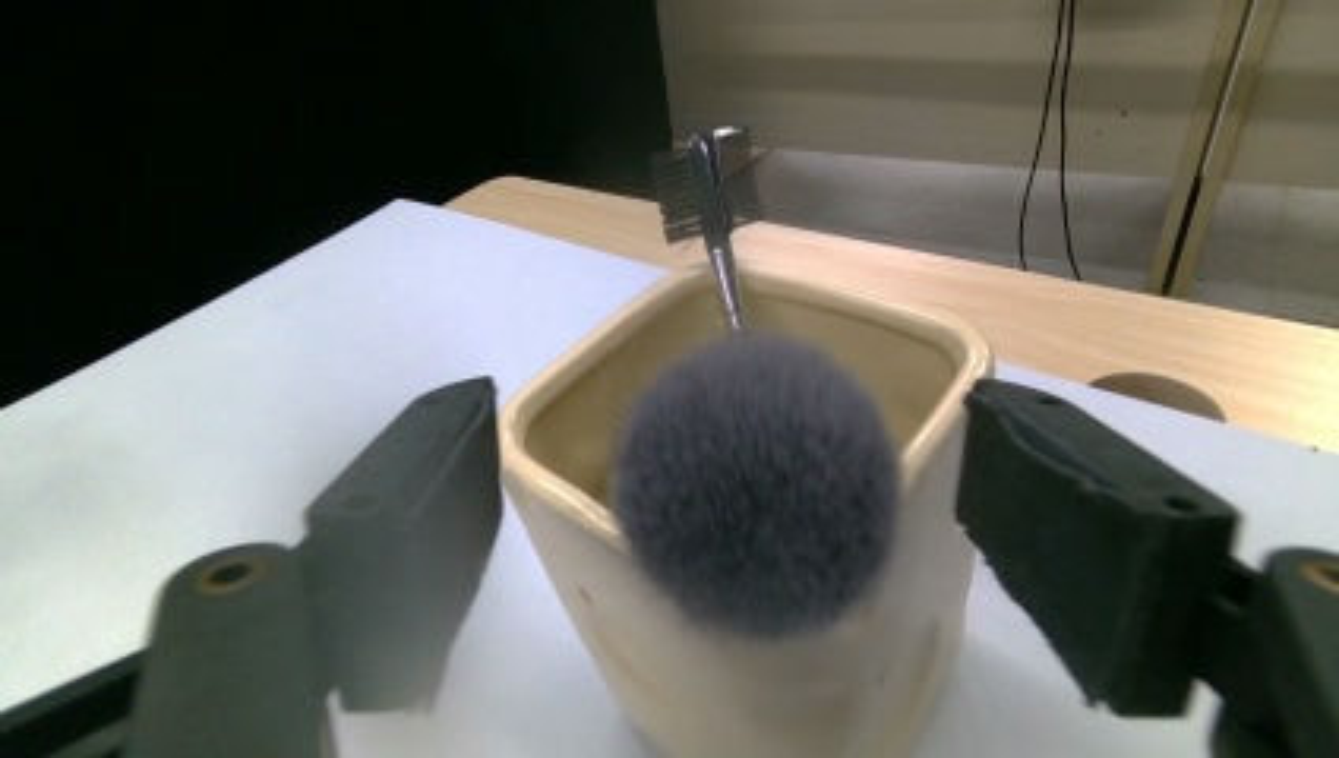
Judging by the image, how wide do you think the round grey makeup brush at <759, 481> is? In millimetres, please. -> around 30 mm
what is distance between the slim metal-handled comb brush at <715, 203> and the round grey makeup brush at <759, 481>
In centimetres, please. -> around 11.4 cm
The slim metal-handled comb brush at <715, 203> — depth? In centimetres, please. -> around 16.8 cm
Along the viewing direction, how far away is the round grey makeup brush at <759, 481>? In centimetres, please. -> around 6.7 cm
